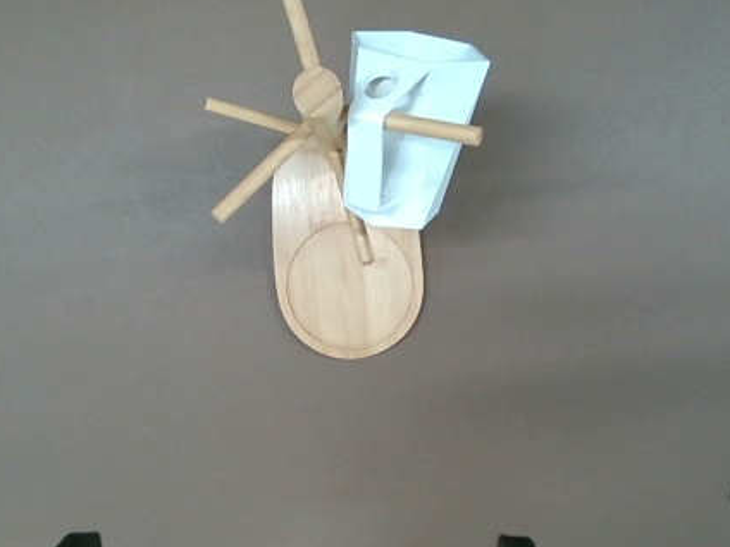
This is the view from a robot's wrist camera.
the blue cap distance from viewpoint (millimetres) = Not in the image.
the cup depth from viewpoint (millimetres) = 379
